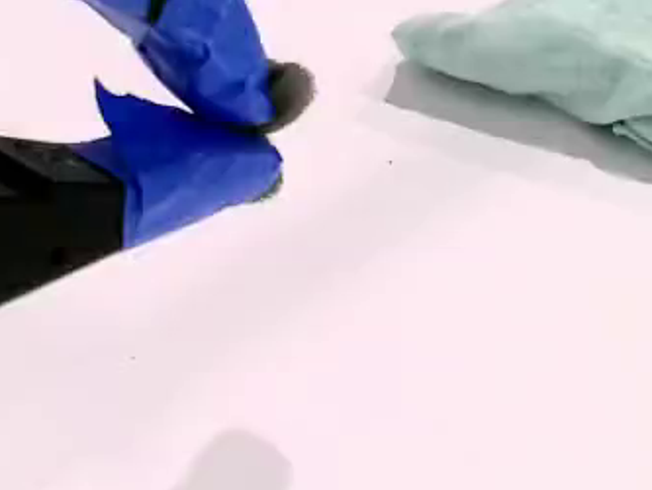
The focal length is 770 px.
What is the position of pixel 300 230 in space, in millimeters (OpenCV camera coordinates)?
(-9, -5, 264)

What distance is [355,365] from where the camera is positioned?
8.45 inches

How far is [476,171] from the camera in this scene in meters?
0.267

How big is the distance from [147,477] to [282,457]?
3.6 centimetres

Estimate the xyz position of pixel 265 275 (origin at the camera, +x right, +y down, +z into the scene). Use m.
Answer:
(-0.020, 0.010, 0.251)

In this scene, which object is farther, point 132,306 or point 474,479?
point 132,306

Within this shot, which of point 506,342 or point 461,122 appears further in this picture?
point 461,122

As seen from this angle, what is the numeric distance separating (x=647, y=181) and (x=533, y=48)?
63 mm

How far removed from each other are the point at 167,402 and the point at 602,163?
157mm

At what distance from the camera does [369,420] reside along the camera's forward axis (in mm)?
200

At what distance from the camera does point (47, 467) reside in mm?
212

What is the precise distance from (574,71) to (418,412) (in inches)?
5.30

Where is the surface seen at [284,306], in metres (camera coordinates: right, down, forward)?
(-0.013, 0.019, 0.239)

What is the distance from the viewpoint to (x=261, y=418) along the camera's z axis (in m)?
0.208

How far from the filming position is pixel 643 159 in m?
0.249

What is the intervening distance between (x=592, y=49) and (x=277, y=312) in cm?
13.9

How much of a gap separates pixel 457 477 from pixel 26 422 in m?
0.126

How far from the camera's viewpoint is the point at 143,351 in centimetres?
23.8

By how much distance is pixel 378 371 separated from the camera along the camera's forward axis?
211 mm

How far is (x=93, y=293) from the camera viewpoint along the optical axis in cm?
26.4

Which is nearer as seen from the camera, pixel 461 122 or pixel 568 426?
pixel 568 426
